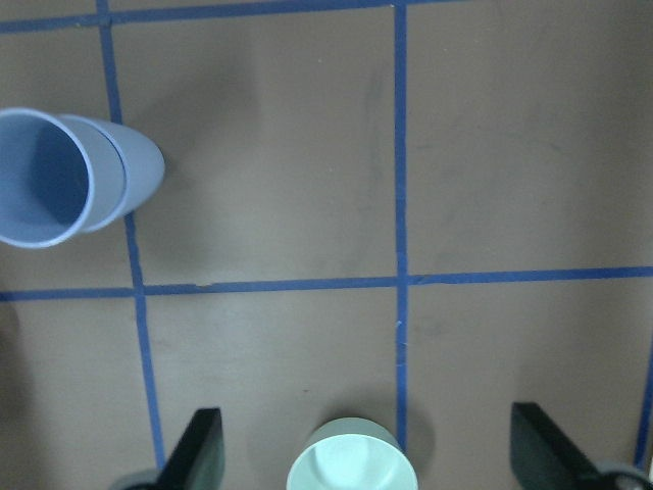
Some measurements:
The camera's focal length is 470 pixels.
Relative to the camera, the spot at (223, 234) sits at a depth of 0.424 m.
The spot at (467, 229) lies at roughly 0.415 m from the camera.
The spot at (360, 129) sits 0.398 m from the camera.
